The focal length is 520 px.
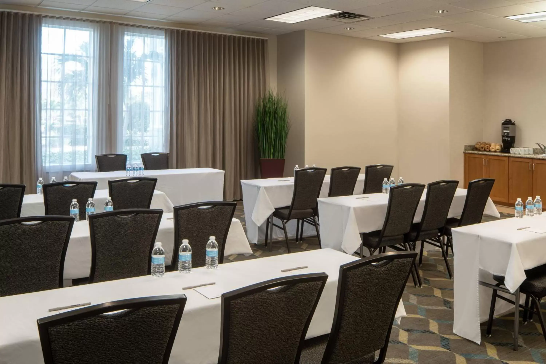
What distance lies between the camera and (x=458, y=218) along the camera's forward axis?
5691mm

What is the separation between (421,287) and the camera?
4.81m

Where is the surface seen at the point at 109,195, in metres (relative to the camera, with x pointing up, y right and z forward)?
(-0.13, -1.53, 4.81)

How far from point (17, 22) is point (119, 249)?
5.63 metres

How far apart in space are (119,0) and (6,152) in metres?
2.75

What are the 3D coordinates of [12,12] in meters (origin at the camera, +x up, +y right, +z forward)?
(2.42, -3.72, 7.36)

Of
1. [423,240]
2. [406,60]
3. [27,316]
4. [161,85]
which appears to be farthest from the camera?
[406,60]

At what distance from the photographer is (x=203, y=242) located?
11.7ft

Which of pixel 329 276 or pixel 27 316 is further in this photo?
pixel 329 276

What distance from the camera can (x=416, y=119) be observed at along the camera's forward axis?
10.5 meters

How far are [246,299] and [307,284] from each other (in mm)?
277

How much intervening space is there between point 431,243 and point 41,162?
5.73 meters

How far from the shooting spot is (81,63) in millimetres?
7973

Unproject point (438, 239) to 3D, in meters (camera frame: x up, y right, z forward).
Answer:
(-0.58, 1.68, 5.24)

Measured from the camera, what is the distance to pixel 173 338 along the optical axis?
1778 mm

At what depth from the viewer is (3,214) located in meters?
4.20

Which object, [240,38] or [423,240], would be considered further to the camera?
[240,38]

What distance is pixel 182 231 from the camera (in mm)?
3434

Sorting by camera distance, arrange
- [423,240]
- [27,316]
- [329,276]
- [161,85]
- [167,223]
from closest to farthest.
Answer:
[27,316]
[329,276]
[167,223]
[423,240]
[161,85]

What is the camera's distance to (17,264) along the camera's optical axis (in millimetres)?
2898

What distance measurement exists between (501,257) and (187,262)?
2072 mm

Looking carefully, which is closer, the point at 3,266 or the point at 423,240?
the point at 3,266

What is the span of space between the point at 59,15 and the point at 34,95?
4.10 feet
